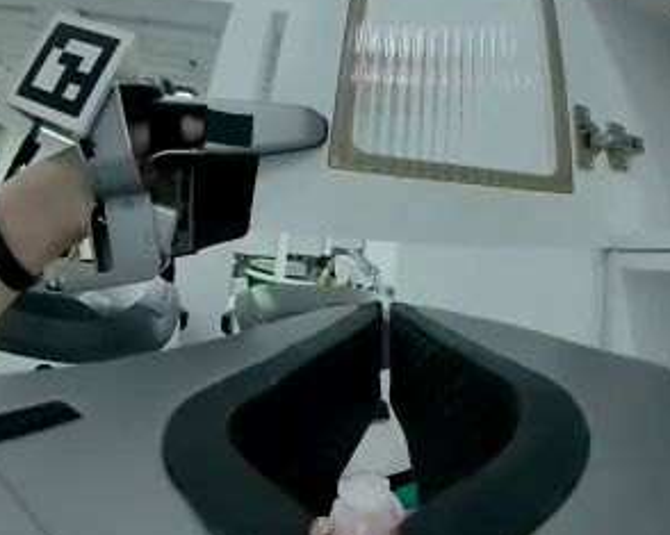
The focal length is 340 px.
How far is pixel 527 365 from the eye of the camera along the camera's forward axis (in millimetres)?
76

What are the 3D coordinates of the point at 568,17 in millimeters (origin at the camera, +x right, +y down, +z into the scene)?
(237, -238, 233)

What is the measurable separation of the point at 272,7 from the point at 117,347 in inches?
62.92

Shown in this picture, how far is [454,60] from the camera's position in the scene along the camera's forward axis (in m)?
0.225

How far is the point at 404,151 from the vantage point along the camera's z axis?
0.748ft

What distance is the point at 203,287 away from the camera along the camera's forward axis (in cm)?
137.0

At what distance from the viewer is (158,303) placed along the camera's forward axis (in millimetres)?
858

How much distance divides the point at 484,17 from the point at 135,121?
0.932 ft

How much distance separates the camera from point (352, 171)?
22.5cm

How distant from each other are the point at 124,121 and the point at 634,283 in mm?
400

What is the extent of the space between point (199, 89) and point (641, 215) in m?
3.593

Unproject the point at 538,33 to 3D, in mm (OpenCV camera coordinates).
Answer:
(190, -207, 231)

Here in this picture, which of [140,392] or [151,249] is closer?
[140,392]

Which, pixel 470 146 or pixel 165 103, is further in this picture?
pixel 470 146

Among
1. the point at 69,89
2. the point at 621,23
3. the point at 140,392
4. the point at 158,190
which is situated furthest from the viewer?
the point at 621,23

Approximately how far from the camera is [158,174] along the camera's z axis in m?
0.203

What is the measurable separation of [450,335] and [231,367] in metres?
0.055

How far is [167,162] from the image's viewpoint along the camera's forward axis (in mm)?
195

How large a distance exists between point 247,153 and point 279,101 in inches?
2.14

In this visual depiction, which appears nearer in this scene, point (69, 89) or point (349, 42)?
point (69, 89)

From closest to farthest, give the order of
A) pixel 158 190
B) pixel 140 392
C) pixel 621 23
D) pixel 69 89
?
pixel 140 392 < pixel 69 89 < pixel 158 190 < pixel 621 23

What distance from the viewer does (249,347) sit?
0.092 meters

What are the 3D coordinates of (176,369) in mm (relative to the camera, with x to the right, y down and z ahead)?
(-36, 24, 80)
